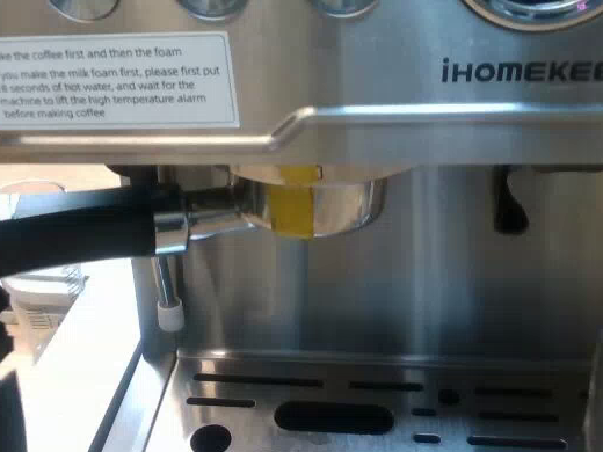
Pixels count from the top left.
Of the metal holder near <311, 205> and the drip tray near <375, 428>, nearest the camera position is the metal holder.
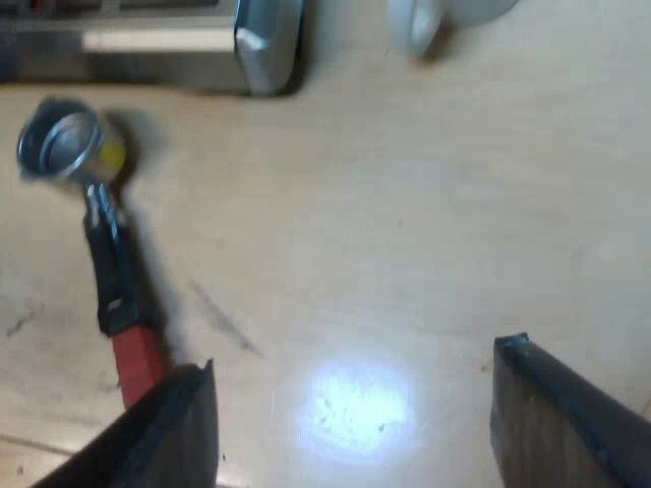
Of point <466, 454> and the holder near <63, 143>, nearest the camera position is point <466, 454>.
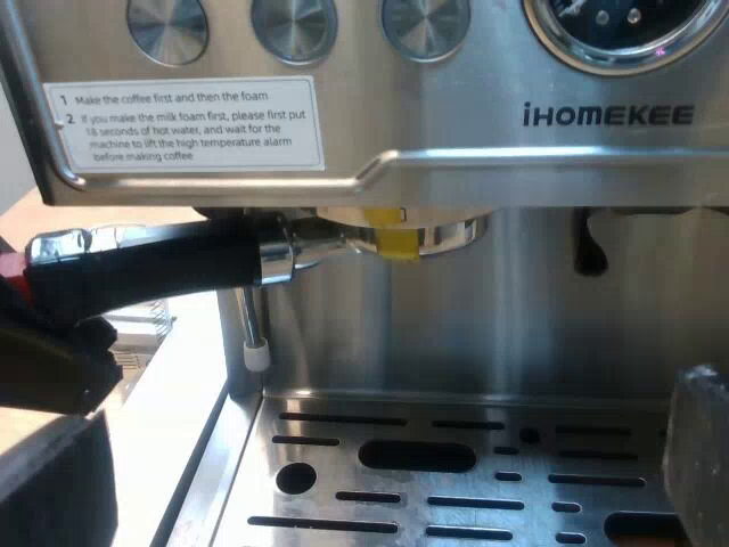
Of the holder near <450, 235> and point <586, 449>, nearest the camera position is the holder near <450, 235>.
